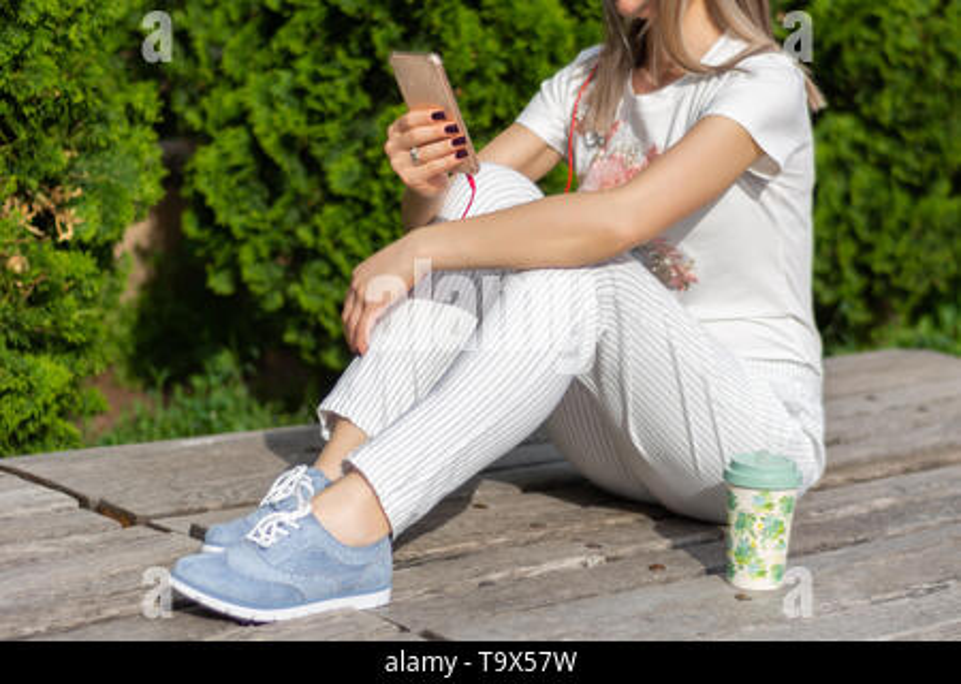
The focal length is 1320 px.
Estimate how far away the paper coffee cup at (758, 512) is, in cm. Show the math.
Endpoints: (762, 451), (762, 591)
Real span ≈ 20.7 cm
Span in pixels = 591 - 451 = 140 px
Distance = focal length · real span / span in pixels = 1320 · 20.7 / 140 = 195.2 cm
